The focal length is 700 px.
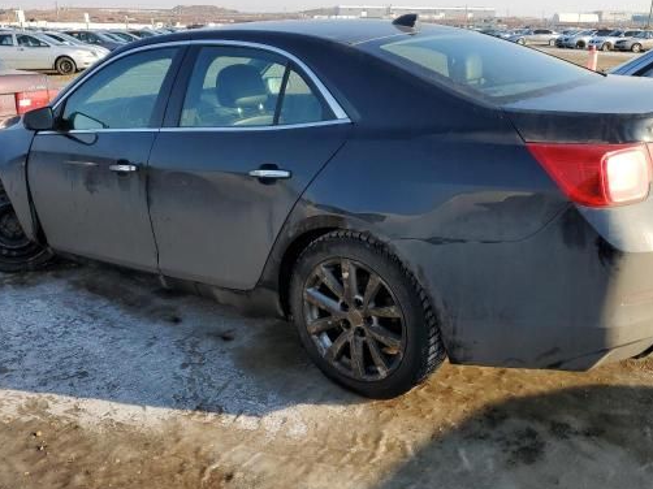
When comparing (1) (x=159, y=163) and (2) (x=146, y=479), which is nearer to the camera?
(2) (x=146, y=479)

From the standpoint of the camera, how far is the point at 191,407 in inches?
123

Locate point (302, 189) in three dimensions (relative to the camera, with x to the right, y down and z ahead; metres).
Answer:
(-0.10, -0.23, 2.92)

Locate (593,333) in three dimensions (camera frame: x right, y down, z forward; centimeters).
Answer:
(93, 31, 244)

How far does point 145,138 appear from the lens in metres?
3.58

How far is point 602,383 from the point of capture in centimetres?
315

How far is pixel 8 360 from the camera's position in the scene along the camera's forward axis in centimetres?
360

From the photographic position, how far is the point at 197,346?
12.1 feet

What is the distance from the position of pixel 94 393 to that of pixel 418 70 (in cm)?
204

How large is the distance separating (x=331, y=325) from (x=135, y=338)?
126cm

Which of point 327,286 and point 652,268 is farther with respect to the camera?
point 327,286

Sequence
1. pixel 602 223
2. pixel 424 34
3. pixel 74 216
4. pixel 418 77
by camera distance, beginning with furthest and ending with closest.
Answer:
1. pixel 74 216
2. pixel 424 34
3. pixel 418 77
4. pixel 602 223

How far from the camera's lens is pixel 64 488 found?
2627mm

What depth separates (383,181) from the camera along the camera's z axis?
2682 millimetres

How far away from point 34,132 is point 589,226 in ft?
10.9

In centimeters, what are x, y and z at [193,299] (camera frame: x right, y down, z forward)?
(-80, 33, 427)

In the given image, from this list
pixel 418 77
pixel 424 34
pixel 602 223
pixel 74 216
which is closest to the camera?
pixel 602 223

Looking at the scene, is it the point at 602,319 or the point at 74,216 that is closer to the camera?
the point at 602,319

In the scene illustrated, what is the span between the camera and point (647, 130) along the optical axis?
7.77ft

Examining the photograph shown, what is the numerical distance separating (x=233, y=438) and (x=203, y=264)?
2.99 ft

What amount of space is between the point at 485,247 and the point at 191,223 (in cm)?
152

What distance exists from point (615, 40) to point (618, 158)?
183ft

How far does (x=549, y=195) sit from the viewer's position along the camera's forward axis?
237cm
